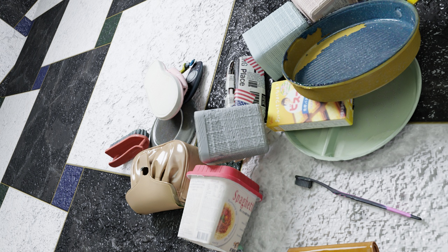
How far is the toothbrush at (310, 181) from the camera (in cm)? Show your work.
Opposite edges: (295, 182), (420, 218)
True size across the line of sight: about 19.2 cm
Apparent size = sqrt((420 - 295)^2 + (218 - 182)^2) = 130 px
Focal length: about 320 px
Distance from the camera = focal length * true size / apparent size = 320 * 19.2 / 130 = 47.3 cm
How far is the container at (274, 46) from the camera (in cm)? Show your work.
Opposite edges: (255, 61), (308, 23)
True size across the line of sight: about 12.6 cm
Apparent size = sqrt((308 - 255)^2 + (61 - 23)^2) = 65 px
Distance from the camera = focal length * true size / apparent size = 320 * 12.6 / 65 = 62.0 cm
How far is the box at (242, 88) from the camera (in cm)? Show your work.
Opposite edges: (240, 56), (263, 120)
True size across the line of sight: about 14.2 cm
Apparent size = sqrt((263 - 240)^2 + (120 - 56)^2) = 68 px
Distance from the camera = focal length * true size / apparent size = 320 * 14.2 / 68 = 66.8 cm
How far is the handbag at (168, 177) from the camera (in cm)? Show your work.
Opposite edges: (131, 164), (203, 164)
True size across the line of sight: about 15.6 cm
Apparent size = 203 - 131 = 72 px
Distance from the camera = focal length * true size / apparent size = 320 * 15.6 / 72 = 69.3 cm
